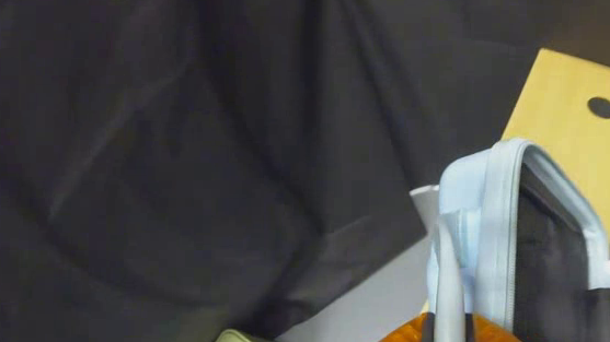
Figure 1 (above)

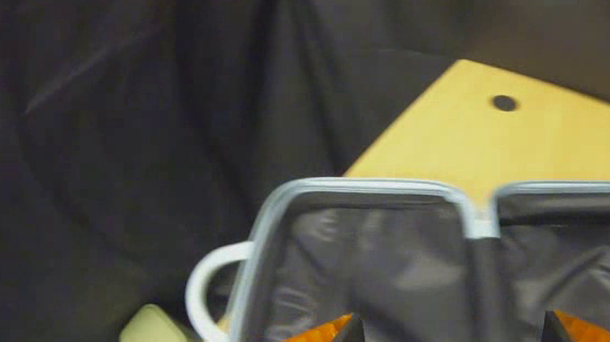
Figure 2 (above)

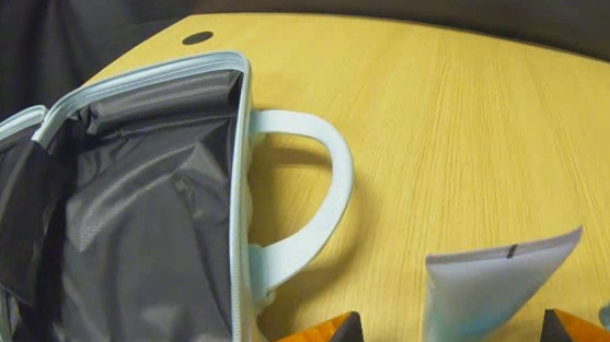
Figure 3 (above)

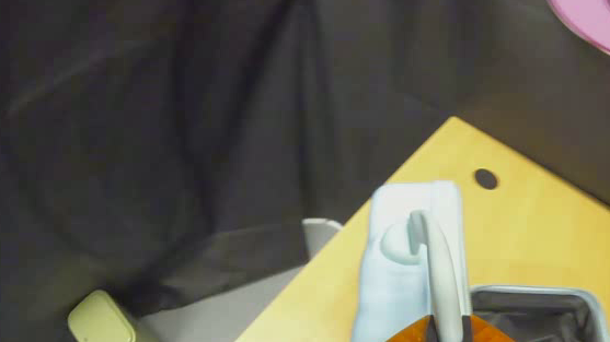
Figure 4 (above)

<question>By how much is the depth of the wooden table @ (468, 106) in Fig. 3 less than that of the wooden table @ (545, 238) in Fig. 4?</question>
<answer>15.5 centimetres</answer>
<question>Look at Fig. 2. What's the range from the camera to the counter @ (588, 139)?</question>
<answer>42.8 centimetres</answer>
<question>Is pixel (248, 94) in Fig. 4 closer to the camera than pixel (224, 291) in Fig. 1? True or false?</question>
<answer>false</answer>
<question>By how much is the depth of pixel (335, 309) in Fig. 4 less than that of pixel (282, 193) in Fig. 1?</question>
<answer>29.3 centimetres</answer>
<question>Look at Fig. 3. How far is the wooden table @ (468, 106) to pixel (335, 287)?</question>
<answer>25.4 centimetres</answer>
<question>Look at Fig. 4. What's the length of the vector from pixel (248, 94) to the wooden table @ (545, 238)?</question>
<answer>70.4 centimetres</answer>
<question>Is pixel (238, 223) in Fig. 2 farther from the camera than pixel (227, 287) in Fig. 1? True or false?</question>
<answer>true</answer>
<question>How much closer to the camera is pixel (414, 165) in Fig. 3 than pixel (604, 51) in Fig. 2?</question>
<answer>14.7 centimetres</answer>
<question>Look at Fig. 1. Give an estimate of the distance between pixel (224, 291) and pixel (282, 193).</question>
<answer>25.7 centimetres</answer>
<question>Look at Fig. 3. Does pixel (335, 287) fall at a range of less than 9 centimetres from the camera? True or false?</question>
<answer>false</answer>
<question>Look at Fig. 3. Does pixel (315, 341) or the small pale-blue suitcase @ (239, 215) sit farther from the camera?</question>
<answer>the small pale-blue suitcase @ (239, 215)</answer>
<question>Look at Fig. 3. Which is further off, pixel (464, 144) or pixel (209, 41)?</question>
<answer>pixel (209, 41)</answer>
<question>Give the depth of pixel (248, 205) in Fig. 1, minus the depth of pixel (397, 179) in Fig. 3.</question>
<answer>36.7 centimetres</answer>
